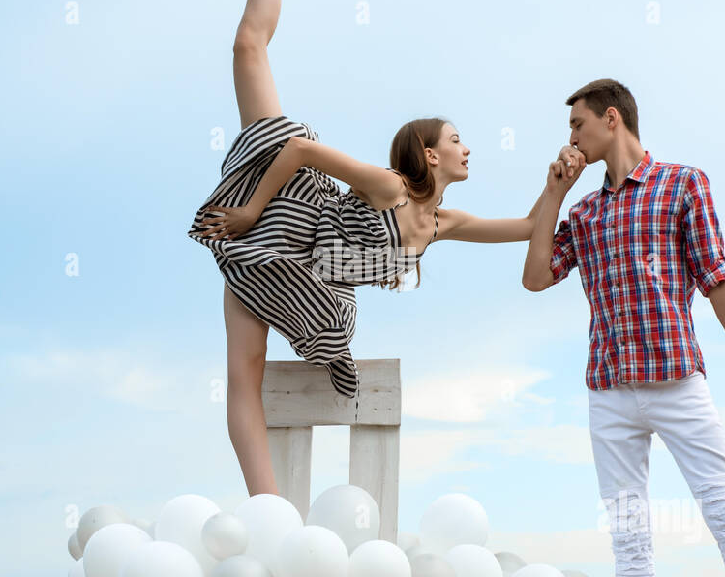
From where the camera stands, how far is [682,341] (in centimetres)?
376

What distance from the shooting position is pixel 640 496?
3.85 meters

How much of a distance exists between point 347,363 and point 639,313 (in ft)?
3.45

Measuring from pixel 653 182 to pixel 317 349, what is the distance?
1.33 meters

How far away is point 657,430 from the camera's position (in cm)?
381

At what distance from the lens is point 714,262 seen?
150 inches

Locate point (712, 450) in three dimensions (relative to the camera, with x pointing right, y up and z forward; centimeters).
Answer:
(116, -54, 371)

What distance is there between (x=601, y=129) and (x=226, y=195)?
4.54ft

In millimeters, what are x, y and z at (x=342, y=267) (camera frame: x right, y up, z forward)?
(-75, 76, 4143)

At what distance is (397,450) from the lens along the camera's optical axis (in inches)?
161

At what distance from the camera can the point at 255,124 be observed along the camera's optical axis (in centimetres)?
405

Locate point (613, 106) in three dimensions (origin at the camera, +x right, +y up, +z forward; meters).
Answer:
(0.91, 0.66, 4.11)

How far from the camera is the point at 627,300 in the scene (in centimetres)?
384

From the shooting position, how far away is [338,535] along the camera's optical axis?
3.55 m

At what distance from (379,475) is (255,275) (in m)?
0.85

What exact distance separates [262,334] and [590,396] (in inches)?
47.3

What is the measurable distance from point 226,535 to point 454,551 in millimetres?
762

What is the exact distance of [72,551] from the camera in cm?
417
